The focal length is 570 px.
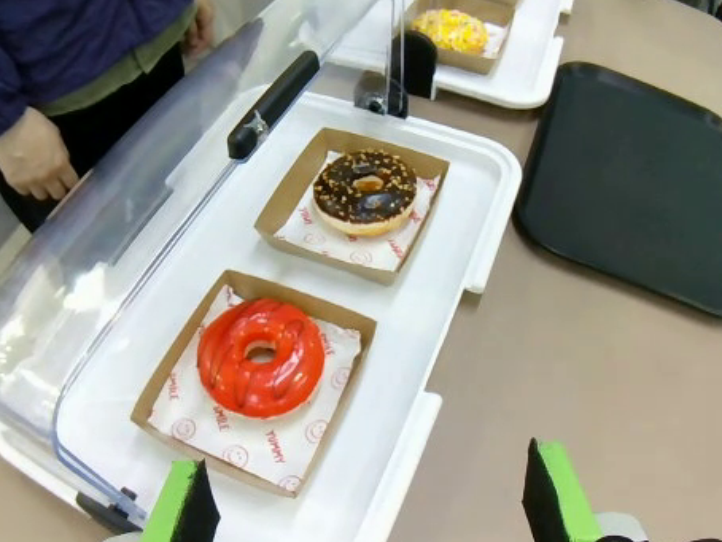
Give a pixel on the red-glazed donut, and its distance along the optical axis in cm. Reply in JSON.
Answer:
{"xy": [260, 356], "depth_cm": 40.9}

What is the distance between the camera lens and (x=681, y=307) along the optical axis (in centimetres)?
47.7

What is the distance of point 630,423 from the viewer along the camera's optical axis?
409mm

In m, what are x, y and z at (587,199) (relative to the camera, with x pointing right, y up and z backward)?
(0.229, 0.075, -0.549)

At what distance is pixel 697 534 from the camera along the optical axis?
352 millimetres

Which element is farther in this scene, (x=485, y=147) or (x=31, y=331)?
(x=485, y=147)

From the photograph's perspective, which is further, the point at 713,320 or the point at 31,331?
the point at 713,320

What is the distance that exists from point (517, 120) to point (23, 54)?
0.547 metres

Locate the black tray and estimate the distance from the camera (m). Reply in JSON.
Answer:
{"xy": [641, 183], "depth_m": 0.567}

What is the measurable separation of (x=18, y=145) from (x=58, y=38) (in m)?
0.125

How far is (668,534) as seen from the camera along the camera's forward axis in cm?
35.4

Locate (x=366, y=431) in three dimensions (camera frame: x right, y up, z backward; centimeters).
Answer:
(0.5, -11.5, -39.9)

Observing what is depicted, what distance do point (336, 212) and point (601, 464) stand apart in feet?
0.987

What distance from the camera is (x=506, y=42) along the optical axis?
0.700 metres

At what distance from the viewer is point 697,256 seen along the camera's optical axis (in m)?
0.510

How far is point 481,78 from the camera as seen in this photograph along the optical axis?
2.154 feet

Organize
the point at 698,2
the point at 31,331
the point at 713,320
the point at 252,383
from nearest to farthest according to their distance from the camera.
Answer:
1. the point at 31,331
2. the point at 252,383
3. the point at 713,320
4. the point at 698,2

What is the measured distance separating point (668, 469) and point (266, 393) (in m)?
0.314

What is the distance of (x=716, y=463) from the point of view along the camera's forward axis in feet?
1.268
